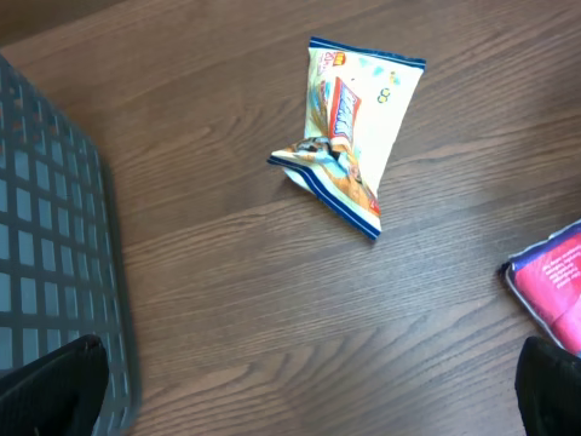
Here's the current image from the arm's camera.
[request] The surface at column 49, row 53 — depth? Answer in cm. Leave out the unit.
[reply] 58.8
[request] What's the 3D distance the surface at column 49, row 53 to the surface at column 522, row 234? Answer in cm. Leave out the unit.
[reply] 67.3
[request] Measure the surface at column 548, row 380 to the surface at column 368, row 91, straight line. Answer in cm. Leave out the unit.
[reply] 39.7
[request] How much distance separates the camera from the surface at column 368, row 91? Answer in cm. Leave out the unit.
[reply] 43.2
[request] Depth to the surface at column 318, row 63, please. Answer in cm. Leave out the unit.
[reply] 44.2
[request] Is the camera more than 50 cm away from the surface at column 569, row 206? Return a boolean.
[reply] false
[request] Would the surface at column 548, row 380 be more than 3.7 cm from the camera in this shot? Return a boolean.
[reply] true
